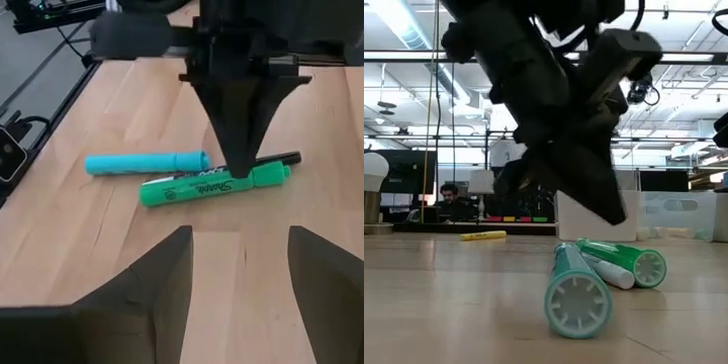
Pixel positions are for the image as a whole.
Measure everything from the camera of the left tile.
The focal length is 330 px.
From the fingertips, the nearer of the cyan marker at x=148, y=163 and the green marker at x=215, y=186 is the green marker.
